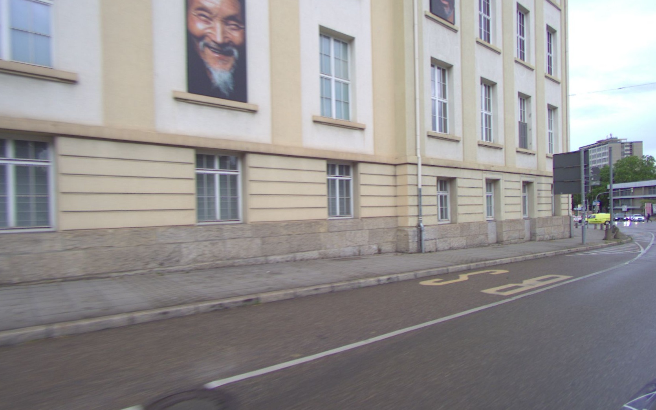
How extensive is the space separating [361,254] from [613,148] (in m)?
37.0

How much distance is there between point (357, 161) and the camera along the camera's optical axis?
14163 millimetres

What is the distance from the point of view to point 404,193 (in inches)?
594

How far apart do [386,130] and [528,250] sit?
7.39 meters

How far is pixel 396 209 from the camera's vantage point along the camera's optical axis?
50.1ft

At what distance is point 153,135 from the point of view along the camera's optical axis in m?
9.39

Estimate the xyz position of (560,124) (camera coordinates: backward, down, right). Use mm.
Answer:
(-25205, -4922, 14834)

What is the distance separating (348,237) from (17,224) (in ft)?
29.7

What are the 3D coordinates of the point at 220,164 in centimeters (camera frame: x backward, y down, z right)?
(-1126, -113, -312)

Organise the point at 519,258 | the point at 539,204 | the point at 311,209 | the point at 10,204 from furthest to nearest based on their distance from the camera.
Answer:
1. the point at 539,204
2. the point at 519,258
3. the point at 311,209
4. the point at 10,204

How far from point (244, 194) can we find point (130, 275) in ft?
12.1

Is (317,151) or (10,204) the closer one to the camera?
(10,204)

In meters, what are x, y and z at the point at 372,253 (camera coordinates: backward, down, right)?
(-13.84, 1.66, 1.59)

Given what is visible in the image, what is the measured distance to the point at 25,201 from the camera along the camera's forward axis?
8172 mm

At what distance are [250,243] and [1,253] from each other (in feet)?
17.9

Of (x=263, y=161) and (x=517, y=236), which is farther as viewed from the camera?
(x=517, y=236)

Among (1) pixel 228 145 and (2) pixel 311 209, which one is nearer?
(1) pixel 228 145

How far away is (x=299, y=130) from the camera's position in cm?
1234

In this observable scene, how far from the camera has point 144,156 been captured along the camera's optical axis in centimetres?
933

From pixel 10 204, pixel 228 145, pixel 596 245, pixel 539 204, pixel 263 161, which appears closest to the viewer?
pixel 10 204

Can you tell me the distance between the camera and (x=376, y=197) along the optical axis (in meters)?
14.6

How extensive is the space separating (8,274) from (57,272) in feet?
2.60

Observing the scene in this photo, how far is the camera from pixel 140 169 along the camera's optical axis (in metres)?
9.28
